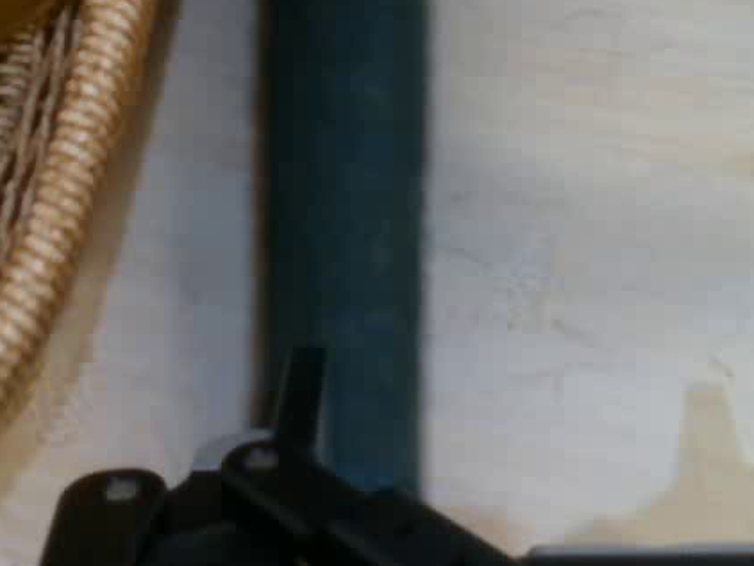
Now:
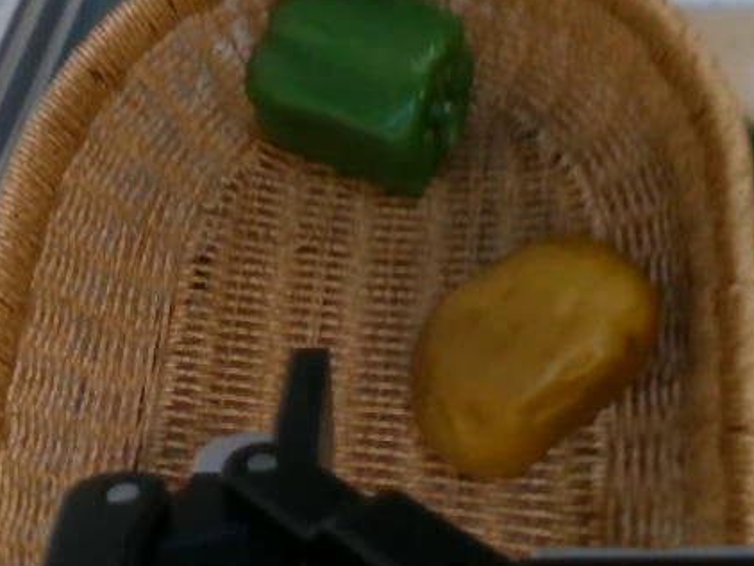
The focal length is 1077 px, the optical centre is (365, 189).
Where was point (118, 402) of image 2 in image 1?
out of view
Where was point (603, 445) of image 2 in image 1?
[12, 92]
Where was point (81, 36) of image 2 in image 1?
out of view
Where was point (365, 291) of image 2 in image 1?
out of view
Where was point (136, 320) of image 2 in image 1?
out of view
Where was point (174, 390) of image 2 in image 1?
out of view
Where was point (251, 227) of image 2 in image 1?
out of view
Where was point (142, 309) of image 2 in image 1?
out of view
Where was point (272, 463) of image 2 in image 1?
on the gripper
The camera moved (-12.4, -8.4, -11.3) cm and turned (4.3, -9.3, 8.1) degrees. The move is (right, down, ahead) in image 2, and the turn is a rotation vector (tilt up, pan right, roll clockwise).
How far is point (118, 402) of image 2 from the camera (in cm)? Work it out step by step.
In image 1: out of view, so can't triangulate
Depth ≈ 41.5 cm
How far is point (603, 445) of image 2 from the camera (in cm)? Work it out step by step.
In image 1: (12, 92)
Lens distortion: small
Without the rotation = (12, 92) rotated by (-4.3, 9.3, -8.1) degrees = (193, 212)
Parallax in x = 193 - 603 = -410 px
Pixels from centre = 193 - 365 = -172 px
Depth = (focal length · move right - pixels from centre · move ahead) / parallax = (1077 · (-12.4) - (-172) · (-11.3)) / (-410) = (-13354.8 - 1943.6) / (-410) = -15298.4 / (-410) = 37.3 cm
